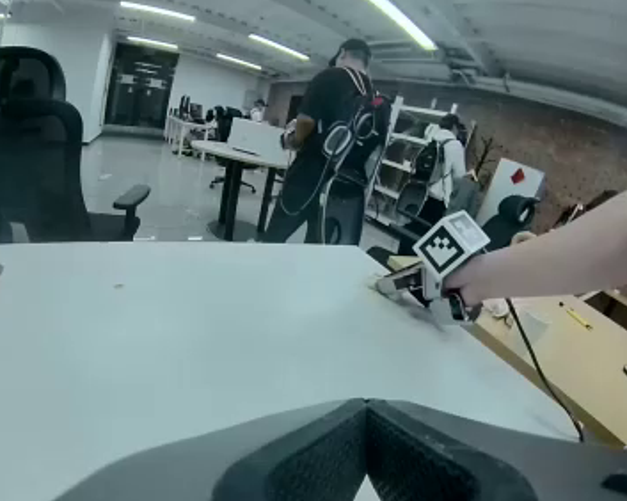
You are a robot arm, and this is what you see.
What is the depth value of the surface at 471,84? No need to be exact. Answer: 308 cm
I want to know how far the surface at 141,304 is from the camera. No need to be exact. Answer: 31 cm
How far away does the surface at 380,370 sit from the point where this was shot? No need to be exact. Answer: 30 cm
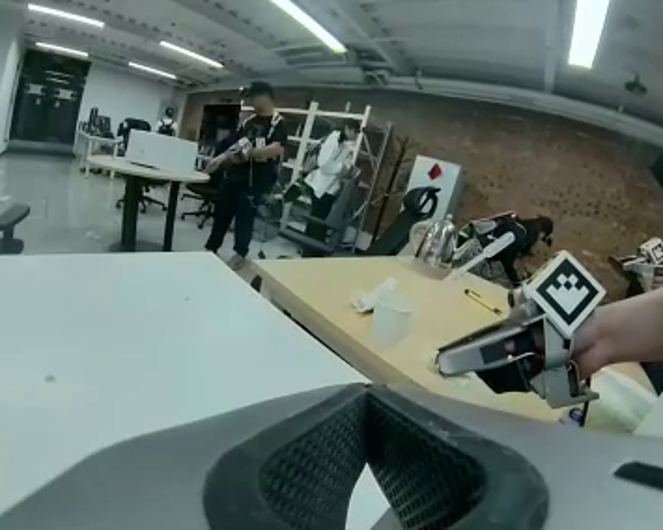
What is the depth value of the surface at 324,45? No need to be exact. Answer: 329 cm
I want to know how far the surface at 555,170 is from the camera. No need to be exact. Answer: 257 cm
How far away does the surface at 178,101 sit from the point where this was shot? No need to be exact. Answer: 516 cm
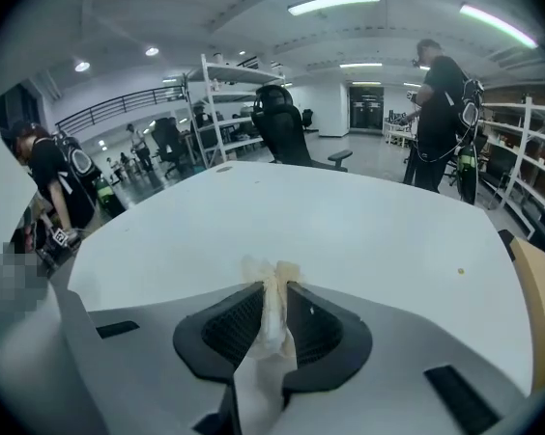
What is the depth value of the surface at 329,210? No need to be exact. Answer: 21 cm
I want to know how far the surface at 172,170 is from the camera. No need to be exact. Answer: 293 cm
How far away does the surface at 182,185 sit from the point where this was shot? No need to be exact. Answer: 41 cm
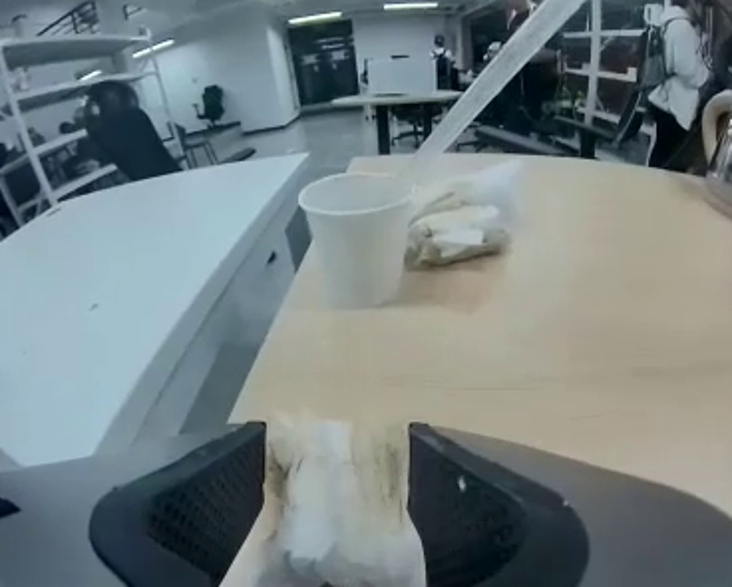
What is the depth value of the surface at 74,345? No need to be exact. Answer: 17 cm
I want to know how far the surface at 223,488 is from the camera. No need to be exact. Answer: 7 cm
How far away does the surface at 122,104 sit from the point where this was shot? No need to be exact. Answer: 79 cm
